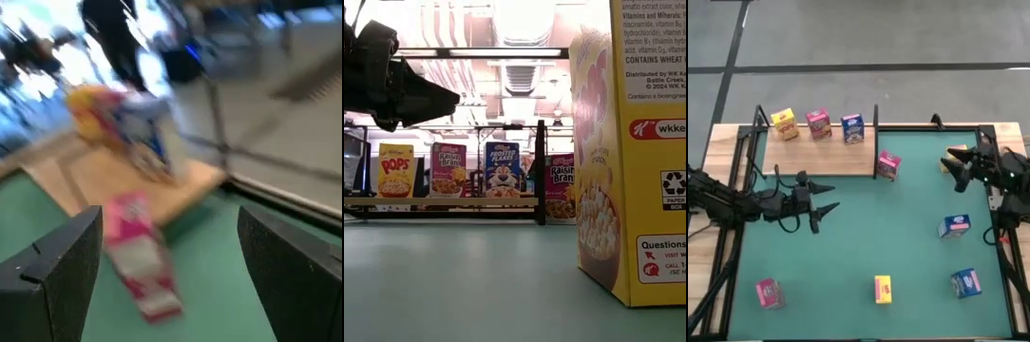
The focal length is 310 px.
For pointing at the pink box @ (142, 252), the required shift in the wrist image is down.
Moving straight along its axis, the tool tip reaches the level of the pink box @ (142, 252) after 130 mm.
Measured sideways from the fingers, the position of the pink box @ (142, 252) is 17 mm left.
